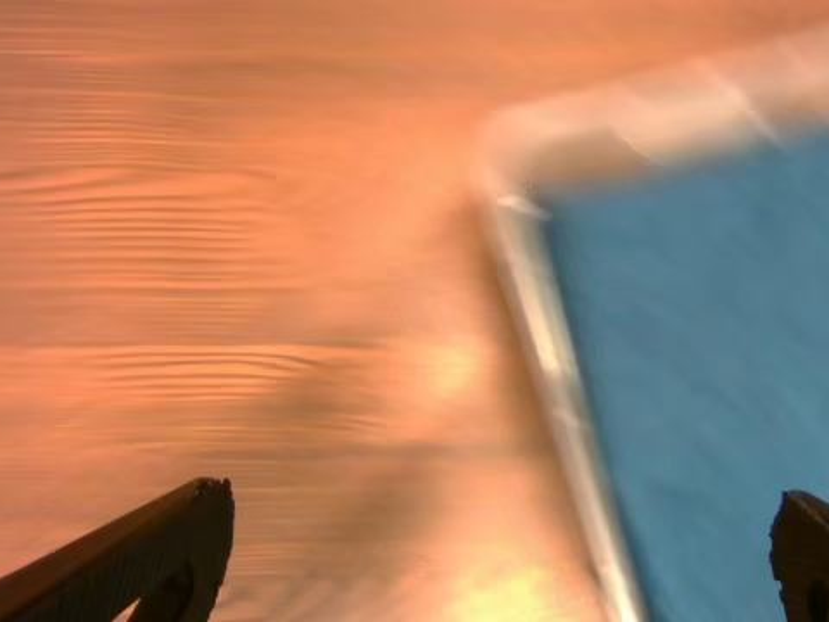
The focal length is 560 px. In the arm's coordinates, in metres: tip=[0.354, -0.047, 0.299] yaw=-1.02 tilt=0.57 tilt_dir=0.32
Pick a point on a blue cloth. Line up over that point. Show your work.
Blue cloth: pixel (767, 389)
Going straight down, the gripper lands at: (434, 400)
Gap right in the image ≈ 0.190 m
Gap up in the image ≈ 0.013 m
Image right, in the arm's axes = (cos(yaw), sin(yaw)) = (cos(-1.02), sin(-1.02)) = (0.523, -0.852)
Image up, in the arm's axes = (-sin(yaw), cos(yaw)) = (0.852, 0.523)
Move = gap right · image right + gap up · image up = 0.190 · (0.523, -0.852) + 0.013 · (0.852, 0.523) = (0.110, -0.155) m
Goal = tip + move = (0.354, -0.047) + (0.110, -0.155) = (0.464, -0.202) m
Length of the move = √(0.110² + (-0.155)²) = 0.190 m
Lined up to begin with (within 0.02 m)? 0.190 ≥ 0.02, so no
